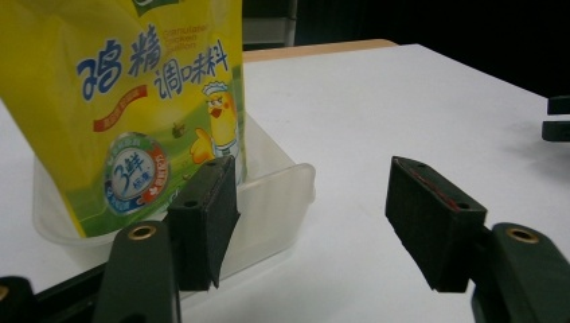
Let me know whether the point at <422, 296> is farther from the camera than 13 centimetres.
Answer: Yes.
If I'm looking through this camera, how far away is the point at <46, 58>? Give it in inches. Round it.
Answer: 4 inches.
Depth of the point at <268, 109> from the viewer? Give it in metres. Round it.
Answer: 0.38 metres.
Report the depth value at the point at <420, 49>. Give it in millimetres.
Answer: 645 millimetres.
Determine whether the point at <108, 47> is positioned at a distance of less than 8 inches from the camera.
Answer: Yes.
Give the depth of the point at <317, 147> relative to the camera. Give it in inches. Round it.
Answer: 13 inches.
